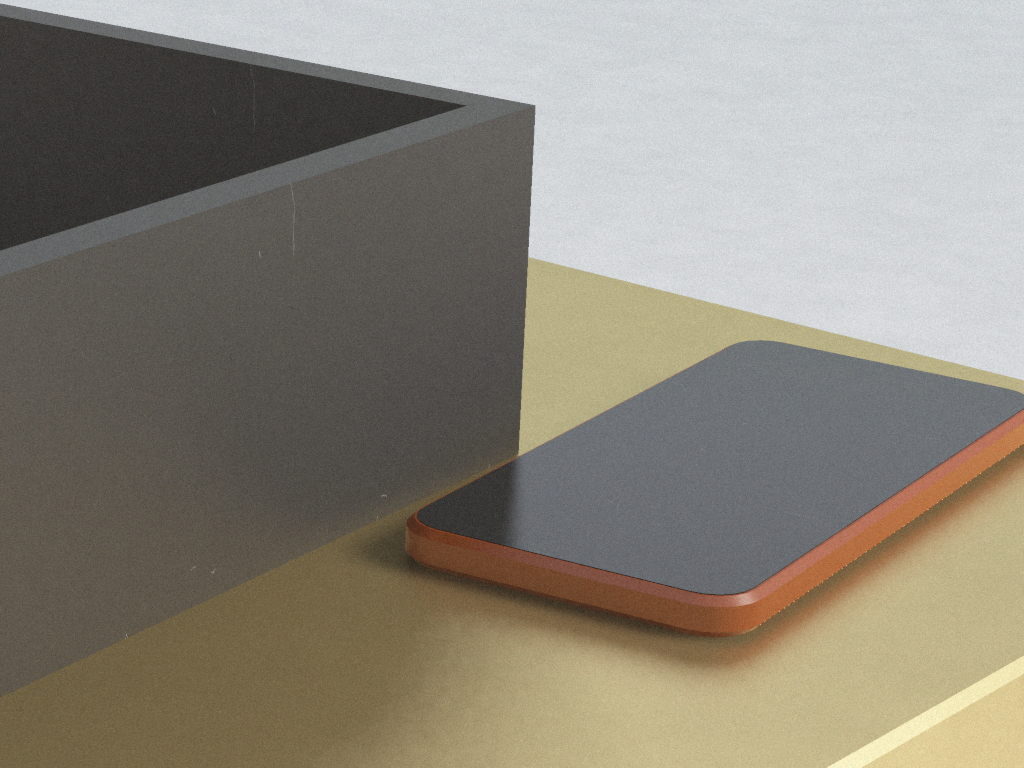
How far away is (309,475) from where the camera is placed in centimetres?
66.0

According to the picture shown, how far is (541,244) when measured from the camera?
3.725 meters

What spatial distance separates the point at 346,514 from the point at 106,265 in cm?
10.0

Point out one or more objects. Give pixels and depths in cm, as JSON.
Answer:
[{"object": "phone", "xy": [722, 487], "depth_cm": 68.7}]

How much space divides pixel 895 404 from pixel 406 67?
12.477 feet

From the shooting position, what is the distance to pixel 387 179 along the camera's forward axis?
0.662m

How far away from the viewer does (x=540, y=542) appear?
2.141 feet

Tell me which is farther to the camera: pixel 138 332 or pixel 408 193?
pixel 408 193

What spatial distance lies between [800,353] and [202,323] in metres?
0.197

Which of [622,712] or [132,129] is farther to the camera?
[132,129]

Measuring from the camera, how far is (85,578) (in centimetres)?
60.6

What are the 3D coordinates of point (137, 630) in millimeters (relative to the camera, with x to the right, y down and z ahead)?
(-67, 44, 622)

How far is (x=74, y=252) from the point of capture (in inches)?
23.01

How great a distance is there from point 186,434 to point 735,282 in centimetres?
301.2

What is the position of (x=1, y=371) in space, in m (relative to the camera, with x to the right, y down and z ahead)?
(-0.085, -0.002, 0.574)

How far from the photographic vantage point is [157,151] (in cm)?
74.6

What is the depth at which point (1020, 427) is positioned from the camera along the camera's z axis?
73.9 centimetres

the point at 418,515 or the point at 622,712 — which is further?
the point at 418,515
